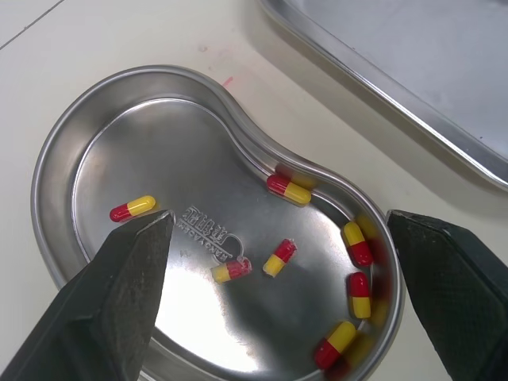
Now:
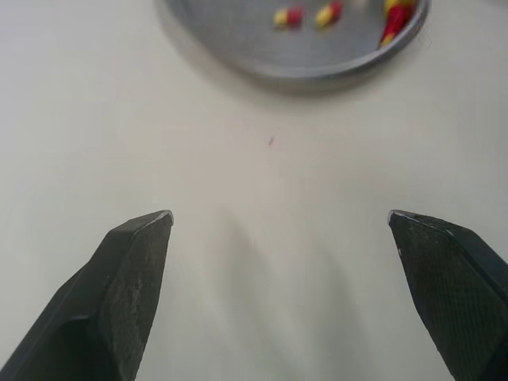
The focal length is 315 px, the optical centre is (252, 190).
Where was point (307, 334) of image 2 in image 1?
out of view
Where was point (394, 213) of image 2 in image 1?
on the gripper
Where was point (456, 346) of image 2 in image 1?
on the gripper
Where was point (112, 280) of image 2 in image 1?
on the gripper
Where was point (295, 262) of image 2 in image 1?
out of view
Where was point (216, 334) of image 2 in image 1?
out of view
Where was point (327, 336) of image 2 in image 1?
out of view
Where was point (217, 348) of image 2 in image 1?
out of view
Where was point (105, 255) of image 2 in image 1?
on the gripper
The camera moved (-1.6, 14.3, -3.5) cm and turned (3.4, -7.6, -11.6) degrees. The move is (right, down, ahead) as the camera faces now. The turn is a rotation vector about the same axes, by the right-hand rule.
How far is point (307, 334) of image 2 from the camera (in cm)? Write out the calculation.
In image 1: out of view, so can't triangulate
Estimated depth ≈ 13.5 cm
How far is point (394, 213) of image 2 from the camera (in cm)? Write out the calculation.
In image 1: it moves with the camera, so can't triangulate
Estimated depth ≈ 10.0 cm
